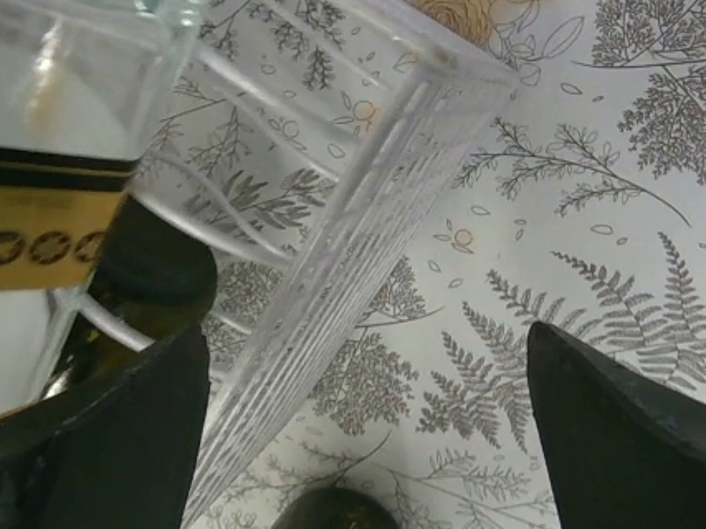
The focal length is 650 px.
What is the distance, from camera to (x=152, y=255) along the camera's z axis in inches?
8.79

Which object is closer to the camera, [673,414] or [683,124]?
[673,414]

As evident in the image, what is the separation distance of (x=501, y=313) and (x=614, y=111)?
0.323 ft

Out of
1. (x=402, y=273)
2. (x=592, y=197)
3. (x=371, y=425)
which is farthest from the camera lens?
(x=371, y=425)

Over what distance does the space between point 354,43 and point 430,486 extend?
217 millimetres

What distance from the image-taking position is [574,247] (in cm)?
27.4

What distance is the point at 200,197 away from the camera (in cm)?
32.9

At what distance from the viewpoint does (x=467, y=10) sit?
26.6 centimetres

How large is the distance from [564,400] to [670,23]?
189 mm

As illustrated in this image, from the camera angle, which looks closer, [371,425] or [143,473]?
[143,473]

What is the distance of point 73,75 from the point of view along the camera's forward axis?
12.4 centimetres

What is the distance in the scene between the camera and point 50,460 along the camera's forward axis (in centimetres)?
7.9

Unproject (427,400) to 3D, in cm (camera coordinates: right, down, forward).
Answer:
(3.6, 6.6, 31.4)

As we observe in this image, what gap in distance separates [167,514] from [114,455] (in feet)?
0.096

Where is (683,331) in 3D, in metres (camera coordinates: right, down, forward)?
(0.139, 0.028, 0.268)

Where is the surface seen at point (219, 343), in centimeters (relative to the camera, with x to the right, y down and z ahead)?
(-7.1, 4.2, 34.7)

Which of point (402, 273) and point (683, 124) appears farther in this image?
point (402, 273)

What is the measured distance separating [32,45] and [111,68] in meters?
0.016

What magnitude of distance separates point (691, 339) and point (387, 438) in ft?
0.490

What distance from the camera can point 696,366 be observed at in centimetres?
26.9

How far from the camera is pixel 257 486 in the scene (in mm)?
362

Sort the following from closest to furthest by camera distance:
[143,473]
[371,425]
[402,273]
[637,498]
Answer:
[637,498] < [143,473] < [402,273] < [371,425]

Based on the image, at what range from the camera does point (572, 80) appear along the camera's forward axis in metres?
0.259
